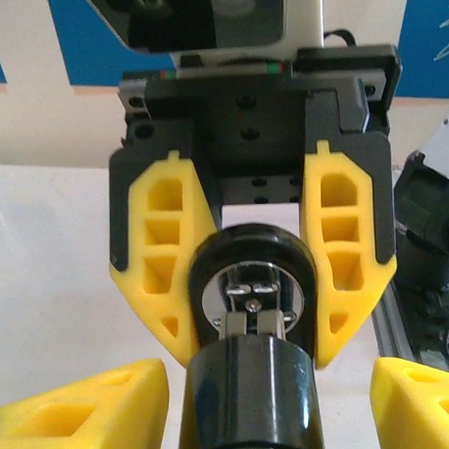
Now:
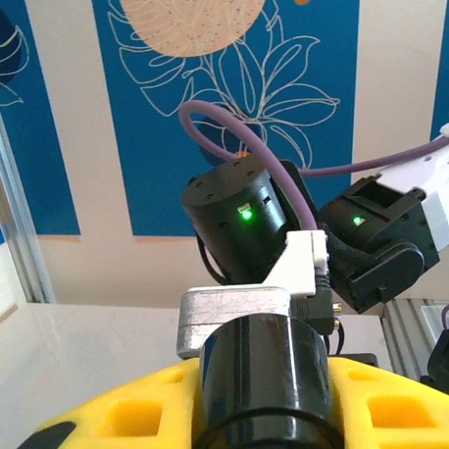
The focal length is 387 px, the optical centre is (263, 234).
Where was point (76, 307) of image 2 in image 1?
[11, 168]
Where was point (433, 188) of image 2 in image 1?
out of view
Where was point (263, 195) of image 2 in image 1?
out of view
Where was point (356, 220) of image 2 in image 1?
out of view
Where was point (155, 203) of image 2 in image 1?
[92, 43]
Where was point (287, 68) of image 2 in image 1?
out of view
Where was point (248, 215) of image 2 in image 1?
out of view
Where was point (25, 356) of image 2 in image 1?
out of view
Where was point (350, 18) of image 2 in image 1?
out of view
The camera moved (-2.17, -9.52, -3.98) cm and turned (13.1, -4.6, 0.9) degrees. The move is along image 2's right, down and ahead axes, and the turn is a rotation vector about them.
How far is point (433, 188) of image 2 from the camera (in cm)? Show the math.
Same point in image 1: out of view, so can't triangulate
Estimated depth ≈ 25.9 cm
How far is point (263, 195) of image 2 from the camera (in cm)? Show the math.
Same point in image 1: out of view, so can't triangulate
Estimated depth ≈ 21.1 cm
